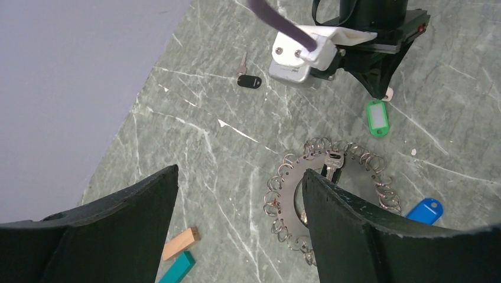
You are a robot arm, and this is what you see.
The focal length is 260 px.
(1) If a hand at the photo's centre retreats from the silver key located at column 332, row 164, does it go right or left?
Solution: left
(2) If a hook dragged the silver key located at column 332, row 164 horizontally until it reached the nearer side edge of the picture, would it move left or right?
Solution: right
